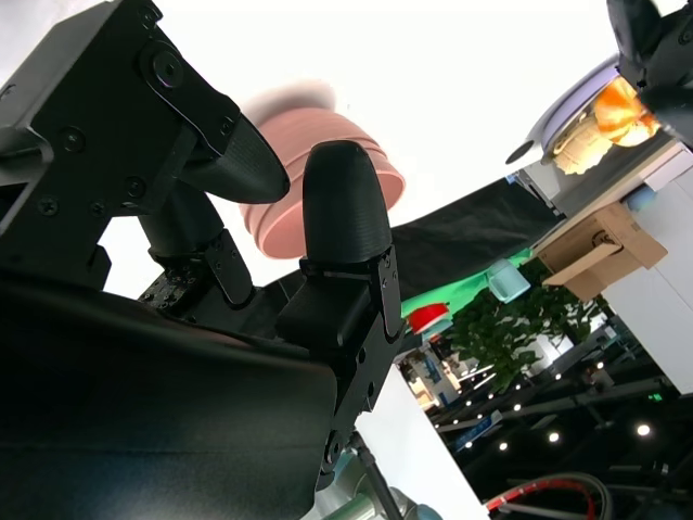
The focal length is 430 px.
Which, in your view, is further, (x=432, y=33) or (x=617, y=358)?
(x=617, y=358)

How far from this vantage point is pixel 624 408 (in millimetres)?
4564

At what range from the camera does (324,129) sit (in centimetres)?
30.3

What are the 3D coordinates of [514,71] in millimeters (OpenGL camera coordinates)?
(190, 213, -479)

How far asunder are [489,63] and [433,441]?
200.0 cm

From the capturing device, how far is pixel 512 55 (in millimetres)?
447

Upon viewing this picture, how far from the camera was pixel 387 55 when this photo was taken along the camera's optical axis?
1.099ft

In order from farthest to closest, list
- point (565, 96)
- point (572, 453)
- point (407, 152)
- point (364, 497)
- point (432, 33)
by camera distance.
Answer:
point (572, 453) → point (364, 497) → point (565, 96) → point (407, 152) → point (432, 33)

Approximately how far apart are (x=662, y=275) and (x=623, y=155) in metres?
0.731

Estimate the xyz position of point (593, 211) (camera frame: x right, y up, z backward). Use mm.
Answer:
(1153, 228, -1973)

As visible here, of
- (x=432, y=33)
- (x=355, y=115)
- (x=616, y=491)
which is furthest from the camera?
(x=616, y=491)

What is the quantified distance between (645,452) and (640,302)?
2.950 meters

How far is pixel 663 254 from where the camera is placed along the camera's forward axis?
192.4 cm

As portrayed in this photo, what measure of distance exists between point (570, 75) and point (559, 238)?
168.3cm

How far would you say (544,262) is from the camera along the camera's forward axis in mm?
2146

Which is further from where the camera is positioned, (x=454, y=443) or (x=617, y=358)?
(x=454, y=443)

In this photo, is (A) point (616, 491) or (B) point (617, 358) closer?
(A) point (616, 491)

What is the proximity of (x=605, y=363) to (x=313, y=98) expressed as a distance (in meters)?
5.966

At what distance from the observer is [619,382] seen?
4936 mm

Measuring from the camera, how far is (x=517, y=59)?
1.501 feet

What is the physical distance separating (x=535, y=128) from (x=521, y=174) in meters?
0.474

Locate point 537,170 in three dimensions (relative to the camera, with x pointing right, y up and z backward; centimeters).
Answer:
(91.2, 42.5, -203.1)

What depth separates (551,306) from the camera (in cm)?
418.4
